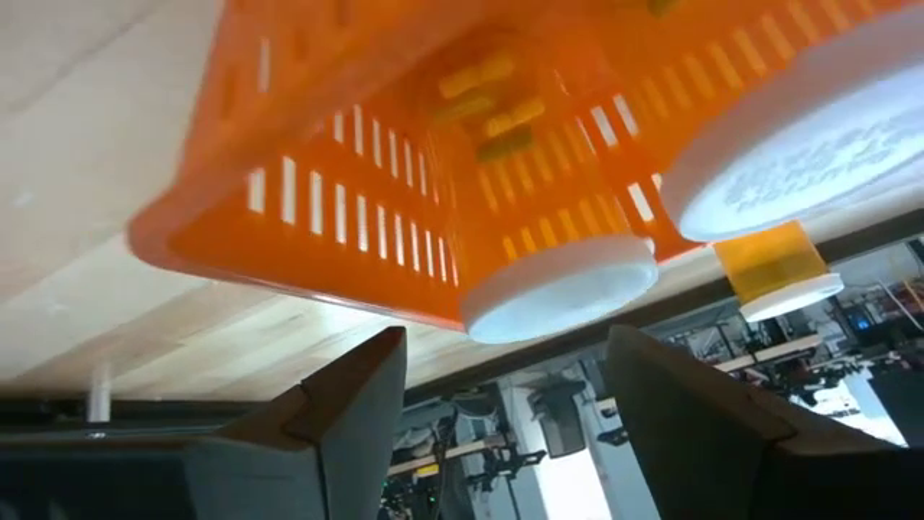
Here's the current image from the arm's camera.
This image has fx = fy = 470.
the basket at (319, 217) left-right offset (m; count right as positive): -0.040
